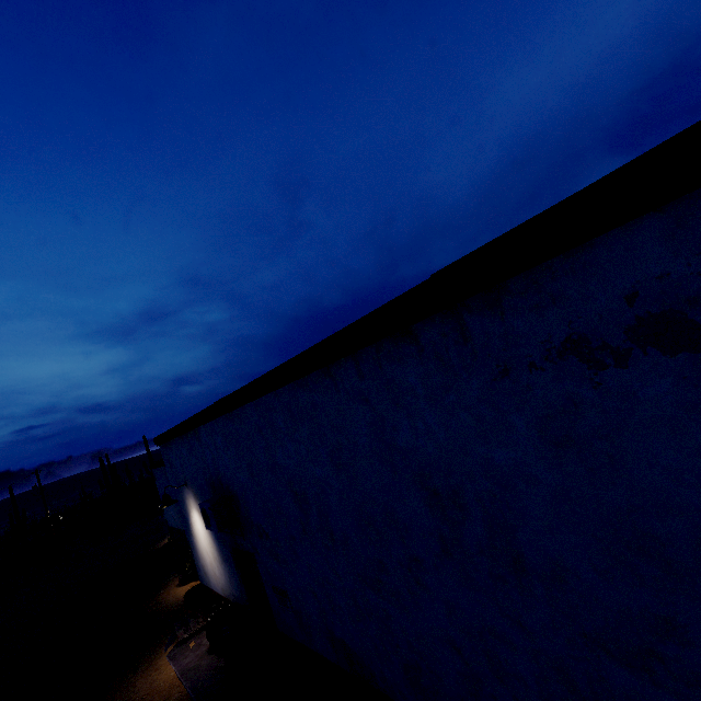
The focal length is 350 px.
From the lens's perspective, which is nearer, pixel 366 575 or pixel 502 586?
pixel 502 586

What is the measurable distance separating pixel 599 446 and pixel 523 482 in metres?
0.61

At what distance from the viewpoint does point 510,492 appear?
2.63 m

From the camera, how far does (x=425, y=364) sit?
2967 millimetres

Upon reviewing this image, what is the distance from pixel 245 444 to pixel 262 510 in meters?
1.17

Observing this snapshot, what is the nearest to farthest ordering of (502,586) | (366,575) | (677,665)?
(677,665) < (502,586) < (366,575)

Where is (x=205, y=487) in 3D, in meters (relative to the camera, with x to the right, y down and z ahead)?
(-3.28, 3.11, 7.93)

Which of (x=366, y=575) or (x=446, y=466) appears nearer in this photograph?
(x=446, y=466)

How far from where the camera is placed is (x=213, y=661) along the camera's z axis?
24.7ft

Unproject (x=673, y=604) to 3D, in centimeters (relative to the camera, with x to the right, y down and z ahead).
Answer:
(188, 148, 204)

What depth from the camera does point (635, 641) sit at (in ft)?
7.28

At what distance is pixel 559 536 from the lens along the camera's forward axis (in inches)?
96.0

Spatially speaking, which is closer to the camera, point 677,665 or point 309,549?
point 677,665

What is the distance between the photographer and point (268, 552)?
6070 millimetres

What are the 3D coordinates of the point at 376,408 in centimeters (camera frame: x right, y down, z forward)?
(26, 57, 349)

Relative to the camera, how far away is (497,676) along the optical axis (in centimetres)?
305

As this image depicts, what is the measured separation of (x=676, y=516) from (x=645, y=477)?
0.24 metres

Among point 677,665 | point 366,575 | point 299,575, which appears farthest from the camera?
point 299,575

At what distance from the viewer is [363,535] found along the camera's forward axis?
13.3 ft

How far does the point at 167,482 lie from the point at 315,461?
16.4m

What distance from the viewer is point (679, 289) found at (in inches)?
69.6

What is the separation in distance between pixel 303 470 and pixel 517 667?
289 centimetres

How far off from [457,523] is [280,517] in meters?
3.35
